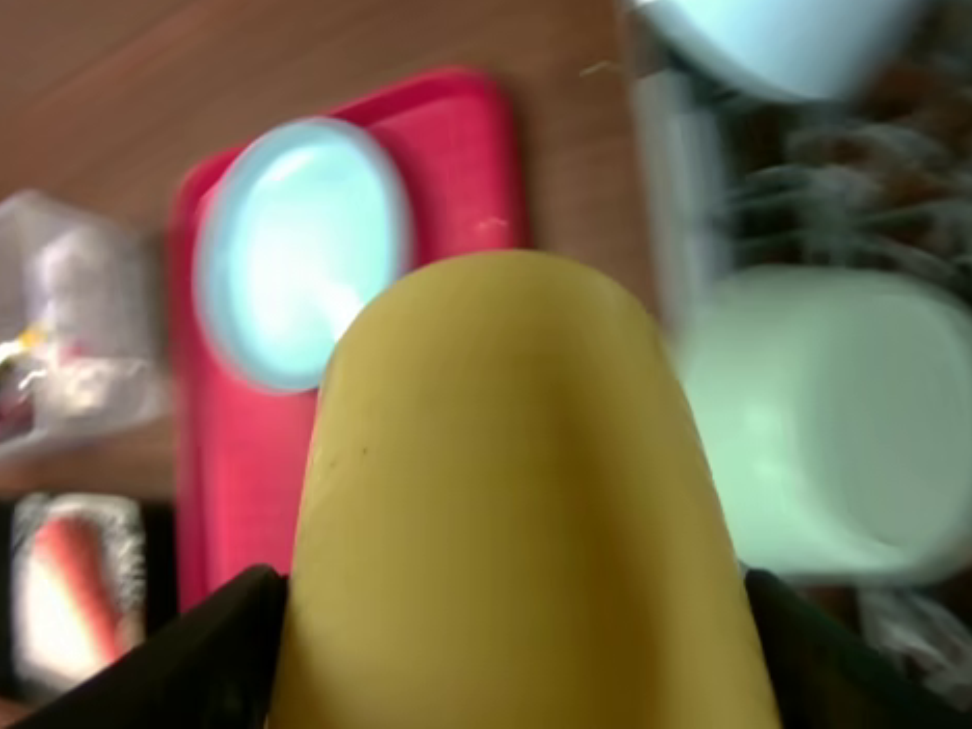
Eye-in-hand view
Prompt: After a horizontal flip (left swapped with right), which half of the image would the glossy round plate located at column 308, row 221 be in, left or right?
Response: right

Prompt: If this picture were projected onto a translucent screen, which side would the glossy round plate located at column 308, row 221 be on for someone watching from behind it: right or left?
Response: right

